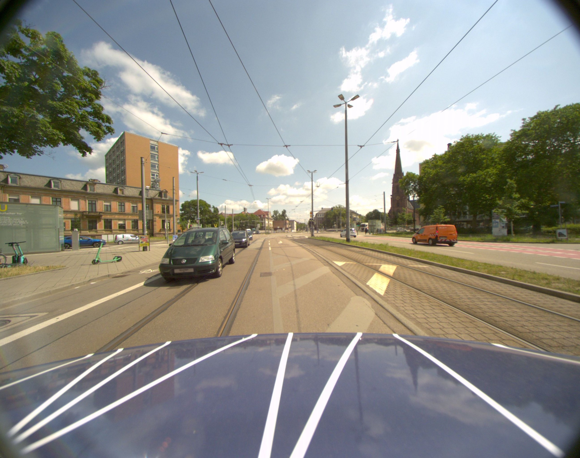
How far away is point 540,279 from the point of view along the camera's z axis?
5.86m

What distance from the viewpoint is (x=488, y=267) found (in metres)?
7.53

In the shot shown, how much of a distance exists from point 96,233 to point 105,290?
56.2 meters

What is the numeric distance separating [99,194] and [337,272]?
61.4 meters

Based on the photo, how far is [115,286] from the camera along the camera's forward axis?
6.71m

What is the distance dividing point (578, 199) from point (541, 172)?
7363 millimetres

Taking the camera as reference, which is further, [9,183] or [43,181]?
[43,181]

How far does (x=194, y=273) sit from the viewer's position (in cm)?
591

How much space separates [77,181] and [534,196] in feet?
303

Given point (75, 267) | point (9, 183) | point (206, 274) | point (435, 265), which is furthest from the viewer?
point (9, 183)

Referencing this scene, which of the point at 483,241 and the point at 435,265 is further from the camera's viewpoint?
the point at 483,241

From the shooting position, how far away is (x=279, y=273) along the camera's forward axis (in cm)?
780

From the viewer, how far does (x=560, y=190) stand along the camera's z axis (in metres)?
28.6

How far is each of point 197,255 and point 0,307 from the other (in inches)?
168

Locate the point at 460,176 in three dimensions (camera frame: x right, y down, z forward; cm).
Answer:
(3410, -1107, 4102)

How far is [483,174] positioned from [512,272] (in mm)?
38917

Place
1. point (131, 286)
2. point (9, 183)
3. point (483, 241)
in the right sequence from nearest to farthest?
point (131, 286) < point (483, 241) < point (9, 183)

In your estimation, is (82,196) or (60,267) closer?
(60,267)

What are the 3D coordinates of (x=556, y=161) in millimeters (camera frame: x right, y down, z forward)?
(44237, -11707, 33970)

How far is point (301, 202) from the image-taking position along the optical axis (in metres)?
29.4

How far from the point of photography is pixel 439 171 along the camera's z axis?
44.4m

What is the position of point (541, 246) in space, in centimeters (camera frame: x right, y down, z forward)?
(2112, 129, 1715)

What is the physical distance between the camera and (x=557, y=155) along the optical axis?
28827 millimetres
